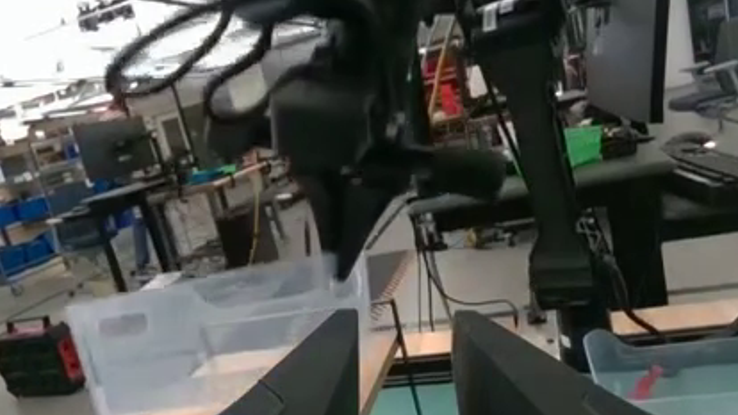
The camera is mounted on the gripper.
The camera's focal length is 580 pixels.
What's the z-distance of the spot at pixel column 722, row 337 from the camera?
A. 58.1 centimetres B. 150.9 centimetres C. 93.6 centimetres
A

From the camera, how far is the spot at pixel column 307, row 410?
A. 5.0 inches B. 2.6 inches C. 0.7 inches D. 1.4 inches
B

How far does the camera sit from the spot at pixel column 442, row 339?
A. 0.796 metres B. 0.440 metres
A

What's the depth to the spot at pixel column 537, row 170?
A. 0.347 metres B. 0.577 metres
B

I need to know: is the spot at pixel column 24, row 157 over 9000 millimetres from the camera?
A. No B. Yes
A

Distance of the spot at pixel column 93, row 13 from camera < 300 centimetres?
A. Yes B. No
B

